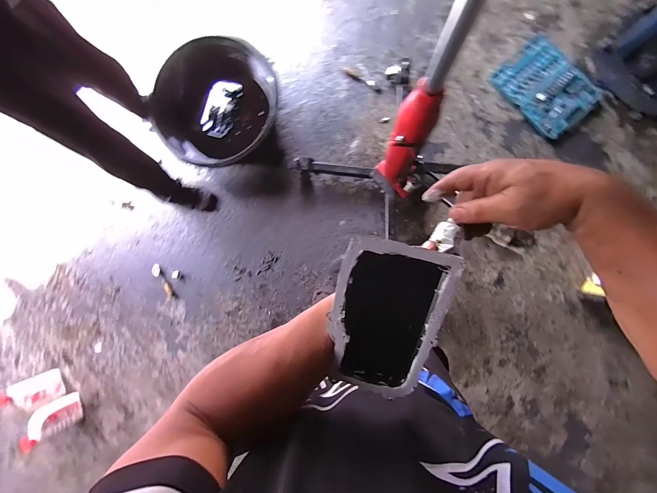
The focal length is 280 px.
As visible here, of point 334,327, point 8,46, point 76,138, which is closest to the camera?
point 334,327

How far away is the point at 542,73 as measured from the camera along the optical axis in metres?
1.20

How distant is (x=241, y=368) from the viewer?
30.5 cm

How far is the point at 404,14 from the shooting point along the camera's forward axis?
127.4 cm

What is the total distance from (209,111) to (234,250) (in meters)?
0.66

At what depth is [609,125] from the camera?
119.0cm

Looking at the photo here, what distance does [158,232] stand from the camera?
141.6 centimetres

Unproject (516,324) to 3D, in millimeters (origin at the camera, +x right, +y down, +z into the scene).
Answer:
(809, 335, 1218)

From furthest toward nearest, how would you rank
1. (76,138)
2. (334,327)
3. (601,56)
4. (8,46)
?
1. (601,56)
2. (76,138)
3. (8,46)
4. (334,327)

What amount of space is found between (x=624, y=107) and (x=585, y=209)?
1525 millimetres

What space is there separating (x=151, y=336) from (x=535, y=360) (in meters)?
1.76

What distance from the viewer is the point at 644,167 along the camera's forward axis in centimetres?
114.8

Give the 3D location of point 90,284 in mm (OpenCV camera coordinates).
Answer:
(-1191, 190, 1419)

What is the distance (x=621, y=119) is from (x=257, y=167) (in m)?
1.59

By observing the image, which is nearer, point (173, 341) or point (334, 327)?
point (334, 327)

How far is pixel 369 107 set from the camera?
4.223 feet

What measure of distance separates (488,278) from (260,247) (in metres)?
1.05

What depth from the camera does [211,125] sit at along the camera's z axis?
1322 mm

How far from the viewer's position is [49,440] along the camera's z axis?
4.595ft

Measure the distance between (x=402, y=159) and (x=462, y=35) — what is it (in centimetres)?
64.6

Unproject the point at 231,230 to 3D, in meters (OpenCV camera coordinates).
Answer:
(-0.469, -0.077, 1.367)

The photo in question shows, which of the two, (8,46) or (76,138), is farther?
(76,138)

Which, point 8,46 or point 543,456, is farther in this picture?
point 543,456
